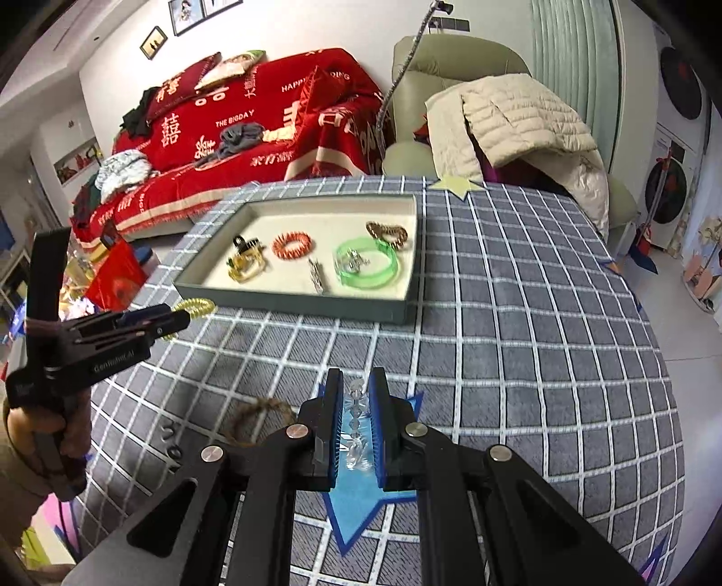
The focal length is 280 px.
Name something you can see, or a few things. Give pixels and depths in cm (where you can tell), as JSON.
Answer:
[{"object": "tray", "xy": [293, 304], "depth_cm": 26.9}, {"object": "brown braided bracelet", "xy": [257, 419]}, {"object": "clear crystal bracelet", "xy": [354, 422]}]

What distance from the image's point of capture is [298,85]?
47.32 inches

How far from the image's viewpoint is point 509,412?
18.7 centimetres

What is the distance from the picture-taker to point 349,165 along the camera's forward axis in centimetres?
92.7

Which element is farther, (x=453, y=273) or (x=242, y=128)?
(x=242, y=128)

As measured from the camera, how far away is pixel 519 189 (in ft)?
1.420

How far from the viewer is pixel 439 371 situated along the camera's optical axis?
224mm

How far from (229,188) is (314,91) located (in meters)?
0.582

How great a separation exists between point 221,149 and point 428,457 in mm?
1658

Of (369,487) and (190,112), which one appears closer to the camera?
(369,487)

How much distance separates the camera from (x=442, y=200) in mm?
417

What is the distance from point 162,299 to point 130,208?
5.407ft

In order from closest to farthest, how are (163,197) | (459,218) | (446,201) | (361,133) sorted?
(459,218)
(446,201)
(361,133)
(163,197)

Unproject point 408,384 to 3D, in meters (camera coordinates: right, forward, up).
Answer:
(0.045, 0.220, -0.063)

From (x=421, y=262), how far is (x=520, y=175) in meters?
0.524

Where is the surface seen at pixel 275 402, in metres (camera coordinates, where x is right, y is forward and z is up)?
(-0.065, 0.218, -0.079)

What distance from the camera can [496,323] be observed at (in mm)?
246

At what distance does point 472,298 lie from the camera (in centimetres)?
27.1
